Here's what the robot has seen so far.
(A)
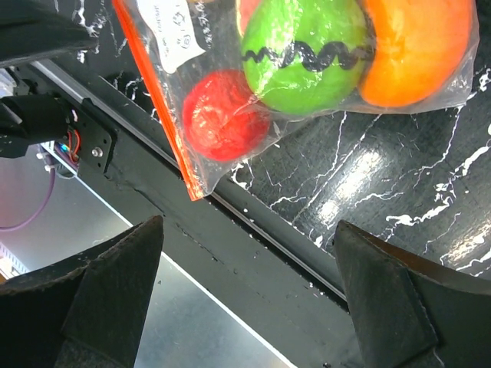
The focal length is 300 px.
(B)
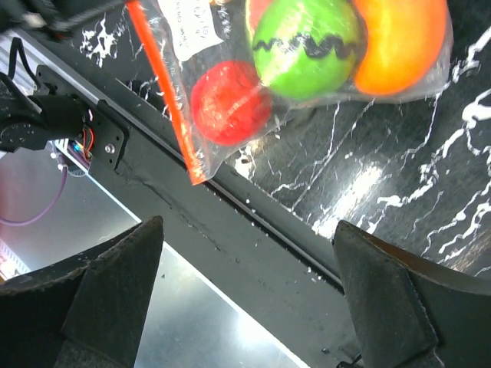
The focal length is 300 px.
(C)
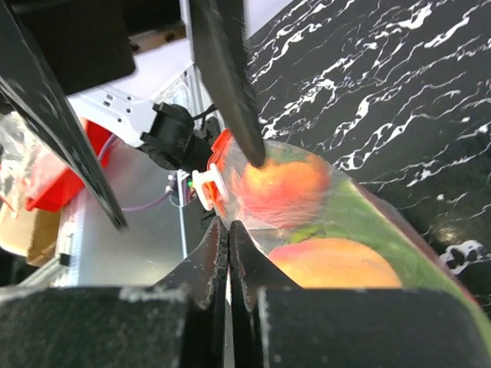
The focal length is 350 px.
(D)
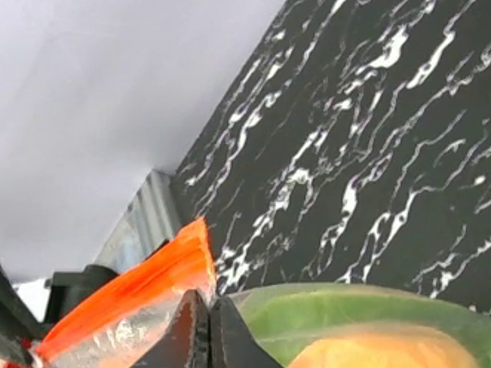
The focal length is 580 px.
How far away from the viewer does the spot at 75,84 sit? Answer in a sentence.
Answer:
The distance from the camera to the spot at 75,84 is 78.2 cm.
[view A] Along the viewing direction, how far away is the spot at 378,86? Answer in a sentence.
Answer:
The distance from the camera to the spot at 378,86 comes out to 18.3 cm.
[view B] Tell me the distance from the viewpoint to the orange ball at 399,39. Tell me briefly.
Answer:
The orange ball at 399,39 sits 19.9 cm from the camera.
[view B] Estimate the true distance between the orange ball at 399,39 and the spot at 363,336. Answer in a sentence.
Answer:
distance from the orange ball at 399,39 to the spot at 363,336 is roughly 18.7 cm
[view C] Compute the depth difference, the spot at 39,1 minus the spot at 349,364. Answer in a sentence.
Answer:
Compared with the spot at 349,364, the spot at 39,1 is farther from the lens by 10.4 cm.
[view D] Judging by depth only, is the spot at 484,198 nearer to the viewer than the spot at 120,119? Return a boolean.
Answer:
true
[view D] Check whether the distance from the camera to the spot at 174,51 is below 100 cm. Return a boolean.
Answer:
true
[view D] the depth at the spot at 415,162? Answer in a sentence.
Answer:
The image puts the spot at 415,162 at a depth of 45.6 cm.
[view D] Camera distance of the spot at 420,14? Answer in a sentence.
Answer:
The distance from the camera to the spot at 420,14 comes out to 51.7 cm.
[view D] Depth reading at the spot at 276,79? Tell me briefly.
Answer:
The scene depth at the spot at 276,79 is 67.8 cm.
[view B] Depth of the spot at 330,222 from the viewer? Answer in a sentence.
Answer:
Measured from the camera, the spot at 330,222 is 32.9 cm away.
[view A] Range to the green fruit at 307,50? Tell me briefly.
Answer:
The green fruit at 307,50 sits 16.6 cm from the camera.
